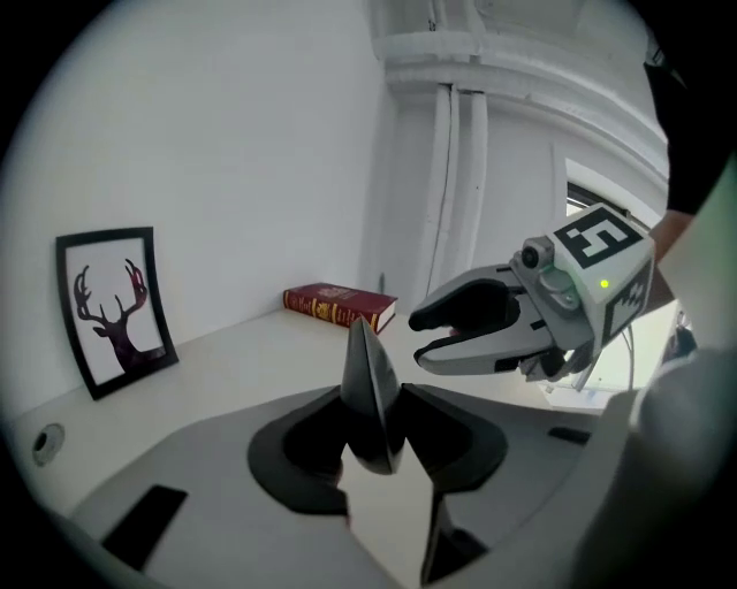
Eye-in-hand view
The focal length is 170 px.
**Question:** So how far is the spot at pixel <432, 318> from the spot at pixel <250, 397>? [millimetres]
**Answer:** around 233 millimeters

**Question:** So how far is the spot at pixel <241, 211> from the spot at pixel <303, 258>? [millimetres]
**Answer:** around 225 millimeters

**Question:** So how far is the spot at pixel <521, 261> from the spot at pixel <393, 254>? [millimetres]
**Answer:** around 1022 millimeters

**Question:** Tell me how far into the scene the spot at pixel <303, 258> sits, measured from the camera. [millimetres]
**Answer:** around 489 millimeters

**Question:** Estimate depth: the spot at pixel <387, 285>. [millimetres]
**Answer:** around 1188 millimeters

